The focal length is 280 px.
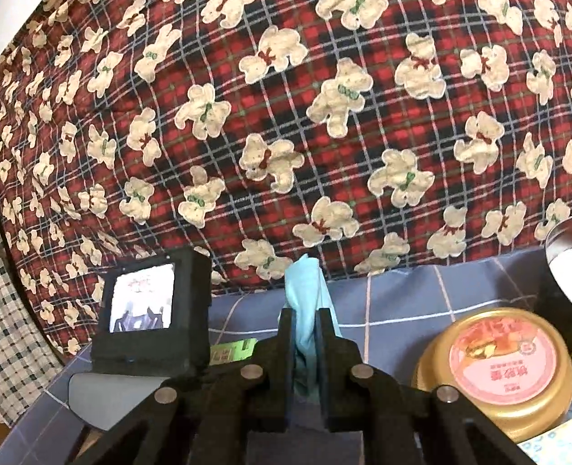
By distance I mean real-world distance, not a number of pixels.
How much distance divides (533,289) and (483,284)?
0.211ft

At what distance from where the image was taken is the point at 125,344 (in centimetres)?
13.9

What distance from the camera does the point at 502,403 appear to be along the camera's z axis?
0.301 ft

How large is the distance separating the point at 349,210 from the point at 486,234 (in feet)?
0.64

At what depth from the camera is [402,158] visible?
28.0cm

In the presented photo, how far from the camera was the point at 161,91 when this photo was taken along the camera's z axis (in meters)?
0.29

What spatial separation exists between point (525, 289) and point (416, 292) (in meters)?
0.13

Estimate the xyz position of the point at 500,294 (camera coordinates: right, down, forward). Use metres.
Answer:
(0.233, 0.065, 0.232)

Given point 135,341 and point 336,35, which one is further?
point 336,35

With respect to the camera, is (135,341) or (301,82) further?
(301,82)

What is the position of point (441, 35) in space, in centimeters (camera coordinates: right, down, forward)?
(16.4, -22.0, 21.3)

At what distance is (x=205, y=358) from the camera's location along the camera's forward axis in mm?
140

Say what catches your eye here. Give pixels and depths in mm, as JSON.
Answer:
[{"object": "green tissue pack", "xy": [231, 349], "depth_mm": 254}, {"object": "pink lid", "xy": [499, 359], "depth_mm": 119}, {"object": "red plaid bear-print quilt", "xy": [299, 91], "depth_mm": 268}, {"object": "light blue cloth", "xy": [306, 290], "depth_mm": 119}]

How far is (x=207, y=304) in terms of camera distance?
16.4 cm

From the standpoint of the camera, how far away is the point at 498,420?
0.281 ft

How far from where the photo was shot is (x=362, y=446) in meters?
0.14

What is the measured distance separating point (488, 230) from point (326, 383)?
34.7cm

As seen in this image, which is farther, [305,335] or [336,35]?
[336,35]
